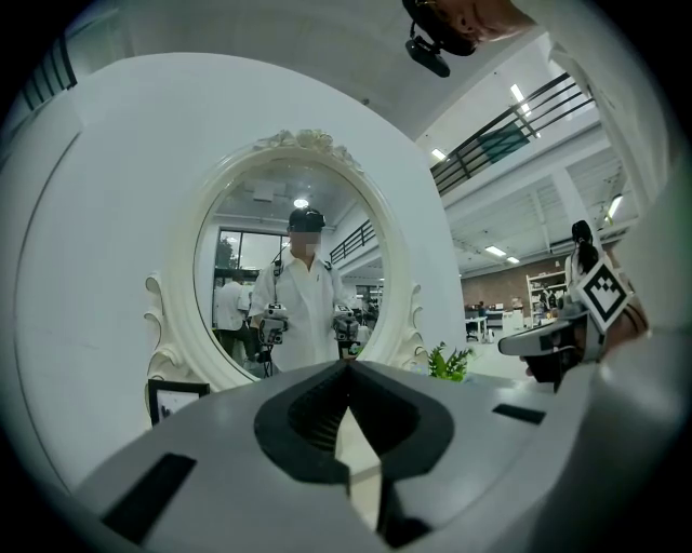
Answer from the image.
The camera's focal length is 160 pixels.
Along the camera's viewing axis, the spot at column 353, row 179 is 17 inches out.
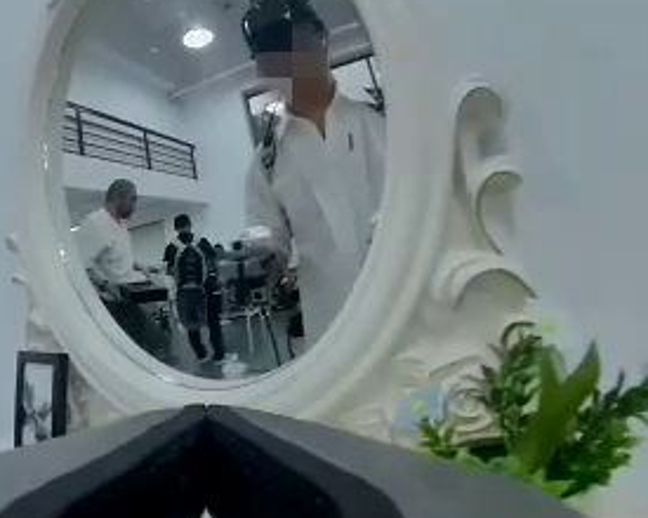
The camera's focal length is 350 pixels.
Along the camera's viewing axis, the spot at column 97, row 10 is 14 inches out.
